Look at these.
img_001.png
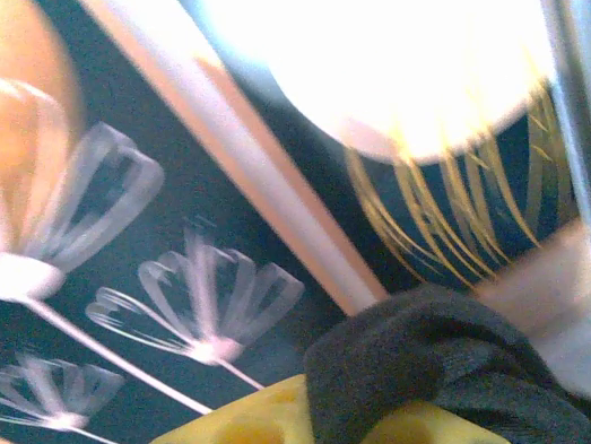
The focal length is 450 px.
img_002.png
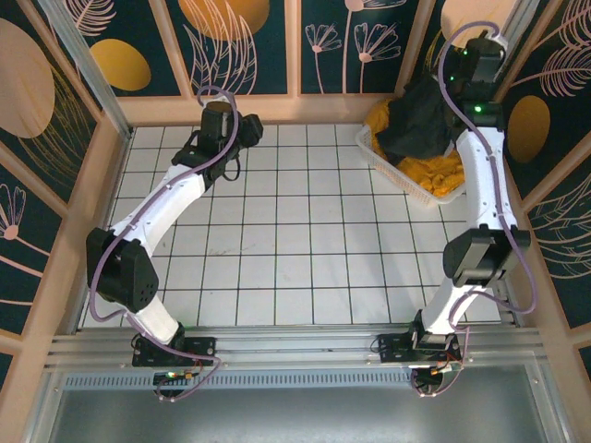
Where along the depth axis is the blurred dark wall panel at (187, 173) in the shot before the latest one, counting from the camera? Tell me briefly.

12.7 inches or so.

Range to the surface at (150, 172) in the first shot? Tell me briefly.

Looks like 12.5 inches.

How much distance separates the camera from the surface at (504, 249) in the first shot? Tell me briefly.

Close to 17.2 inches.

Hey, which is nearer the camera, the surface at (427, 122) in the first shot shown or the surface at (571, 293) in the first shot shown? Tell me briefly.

the surface at (427, 122) in the first shot shown

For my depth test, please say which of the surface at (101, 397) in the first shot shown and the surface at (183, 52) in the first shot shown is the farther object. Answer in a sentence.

The surface at (101, 397) in the first shot shown lies farther out.

